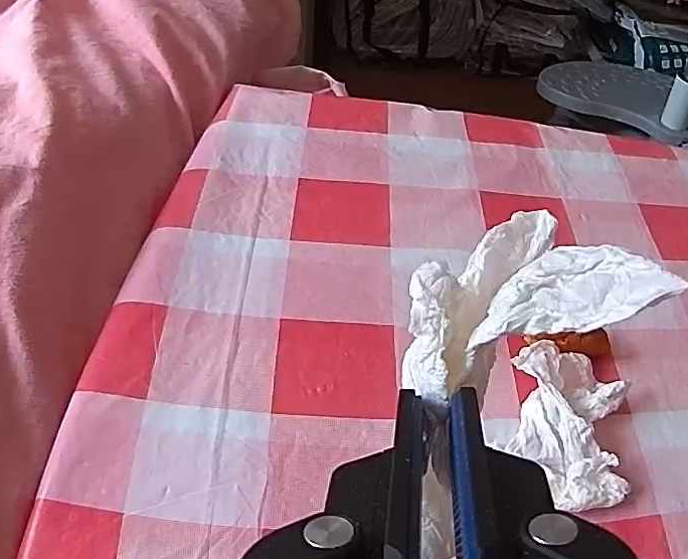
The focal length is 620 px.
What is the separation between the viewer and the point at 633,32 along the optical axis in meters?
1.286

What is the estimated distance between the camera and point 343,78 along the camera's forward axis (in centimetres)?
136.4

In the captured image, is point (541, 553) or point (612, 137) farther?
point (612, 137)

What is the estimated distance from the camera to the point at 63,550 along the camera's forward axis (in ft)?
0.701

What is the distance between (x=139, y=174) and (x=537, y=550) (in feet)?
1.123

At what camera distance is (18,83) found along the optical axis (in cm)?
36.0

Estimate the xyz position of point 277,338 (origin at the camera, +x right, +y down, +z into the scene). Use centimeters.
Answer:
(-3.2, 2.8, 29.8)

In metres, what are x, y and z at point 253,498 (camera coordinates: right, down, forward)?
(-0.038, 0.089, 0.241)

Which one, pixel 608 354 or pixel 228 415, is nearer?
pixel 228 415

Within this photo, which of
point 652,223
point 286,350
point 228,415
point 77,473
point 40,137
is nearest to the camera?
point 77,473

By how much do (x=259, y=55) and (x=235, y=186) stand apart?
0.206 metres

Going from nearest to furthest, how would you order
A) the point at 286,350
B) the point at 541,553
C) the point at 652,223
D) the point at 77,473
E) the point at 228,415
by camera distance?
the point at 541,553 < the point at 77,473 < the point at 228,415 < the point at 286,350 < the point at 652,223

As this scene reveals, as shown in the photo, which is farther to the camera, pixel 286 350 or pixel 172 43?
pixel 172 43

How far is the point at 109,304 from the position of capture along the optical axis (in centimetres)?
31.0

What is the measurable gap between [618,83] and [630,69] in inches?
4.63

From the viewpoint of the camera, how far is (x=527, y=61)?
4.499ft

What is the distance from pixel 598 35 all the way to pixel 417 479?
1557 mm

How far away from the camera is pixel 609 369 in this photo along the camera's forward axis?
0.293 metres

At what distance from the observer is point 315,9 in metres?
1.252

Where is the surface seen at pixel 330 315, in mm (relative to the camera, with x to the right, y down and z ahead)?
(-7, 18, 311)

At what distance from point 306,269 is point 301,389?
75 mm

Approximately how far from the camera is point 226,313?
30.7 centimetres

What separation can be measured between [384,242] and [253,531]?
0.586ft
